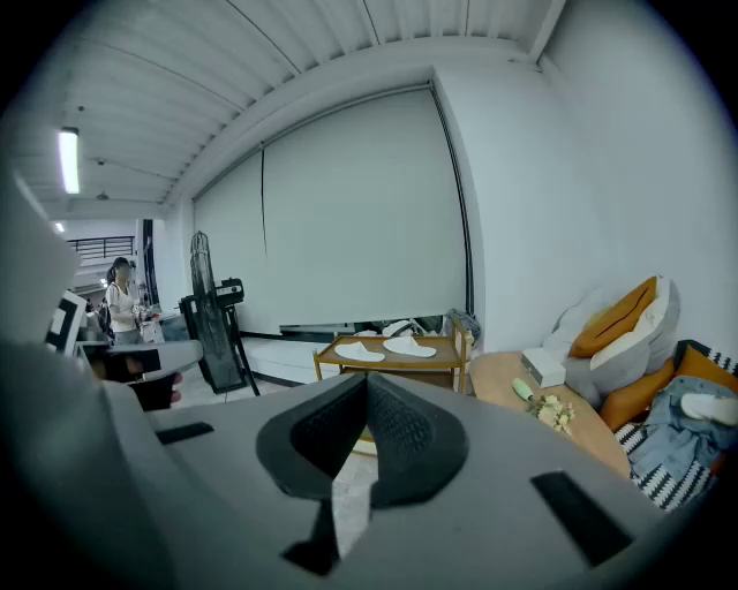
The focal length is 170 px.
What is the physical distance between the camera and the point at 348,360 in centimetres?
73.3

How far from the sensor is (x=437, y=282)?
47.71 inches

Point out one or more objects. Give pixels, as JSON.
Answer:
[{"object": "person", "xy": [121, 303]}]

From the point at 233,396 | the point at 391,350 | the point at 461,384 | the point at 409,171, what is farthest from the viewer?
the point at 233,396

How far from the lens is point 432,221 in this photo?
44.46 inches

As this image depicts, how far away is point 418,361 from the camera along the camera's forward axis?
2.183 feet

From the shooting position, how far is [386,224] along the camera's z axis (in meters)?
1.203

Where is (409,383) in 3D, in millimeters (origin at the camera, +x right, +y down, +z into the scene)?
(23, 53, 91)

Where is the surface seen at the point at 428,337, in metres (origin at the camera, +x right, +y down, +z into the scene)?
(0.306, 0.245, 0.871)

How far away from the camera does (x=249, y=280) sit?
1.623m

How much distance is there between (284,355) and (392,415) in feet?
5.464

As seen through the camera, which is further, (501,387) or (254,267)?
(254,267)

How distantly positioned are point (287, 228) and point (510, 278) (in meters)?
1.694

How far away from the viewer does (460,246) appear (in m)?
1.120

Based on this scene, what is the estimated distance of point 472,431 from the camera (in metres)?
0.046

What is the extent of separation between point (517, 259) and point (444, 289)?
52.5cm

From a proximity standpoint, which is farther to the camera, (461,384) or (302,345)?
(302,345)

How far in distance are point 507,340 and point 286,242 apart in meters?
1.831
